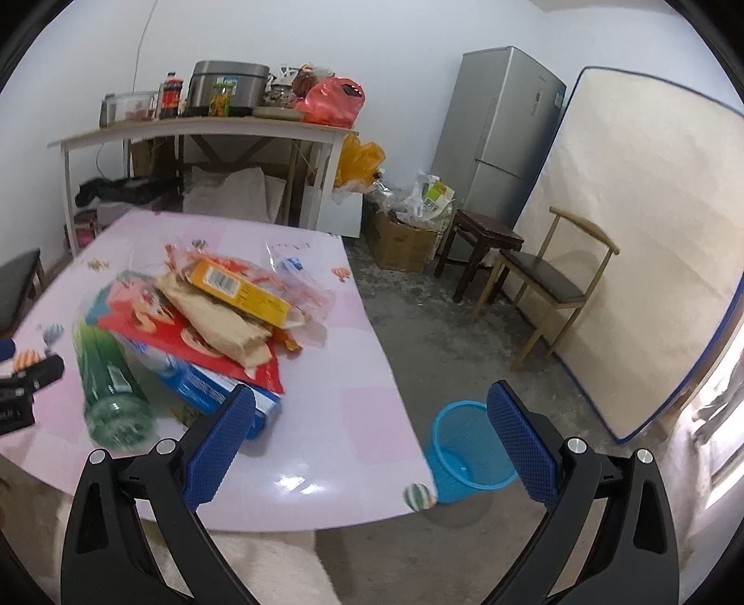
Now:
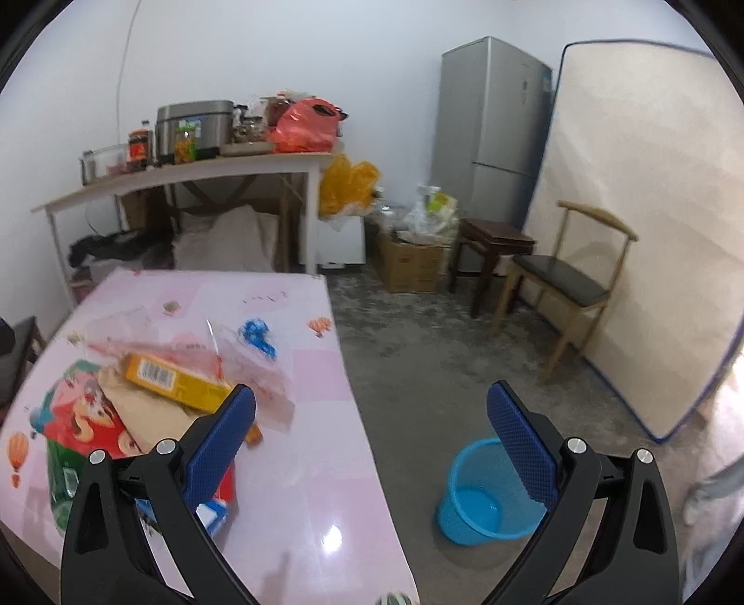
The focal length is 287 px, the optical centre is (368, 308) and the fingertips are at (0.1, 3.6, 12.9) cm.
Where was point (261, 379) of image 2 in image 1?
[303, 302]
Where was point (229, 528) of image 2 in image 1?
[275, 424]
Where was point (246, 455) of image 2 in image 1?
[288, 364]
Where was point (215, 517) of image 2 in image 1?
[273, 404]
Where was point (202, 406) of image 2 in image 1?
[260, 314]
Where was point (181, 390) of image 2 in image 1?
[242, 297]
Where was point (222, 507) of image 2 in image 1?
[276, 396]
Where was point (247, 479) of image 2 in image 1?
[290, 383]
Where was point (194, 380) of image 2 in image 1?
[255, 290]
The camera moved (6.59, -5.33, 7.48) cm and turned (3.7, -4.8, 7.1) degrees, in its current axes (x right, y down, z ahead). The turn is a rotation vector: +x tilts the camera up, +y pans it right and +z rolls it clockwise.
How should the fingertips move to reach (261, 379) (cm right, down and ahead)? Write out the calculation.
Match in image 1: (303, 302)
Lens distortion: too large to triangulate
Depth by eye ≈ 26.1 cm
Right of the camera ≈ -10.5 cm
Down from the camera ≈ 7.0 cm
Offset = (right, down, depth) − fingertips = (-10.5, 7.0, 26.1) − (0.1, 3.6, 12.9) = (-10.6, 3.4, 13.2) cm
Would closing now pinch that exact spot? no
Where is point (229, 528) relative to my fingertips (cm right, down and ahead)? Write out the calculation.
Match in image 1: (275, 424)
Lens distortion: too large to triangulate
Depth by eye ≈ 17.1 cm
Right of the camera ≈ -12.0 cm
Down from the camera ≈ 19.1 cm
Offset = (right, down, depth) − fingertips = (-12.0, 19.1, 17.1) − (0.1, 3.6, 12.9) = (-12.1, 15.5, 4.2) cm
Would closing now pinch that exact spot? no
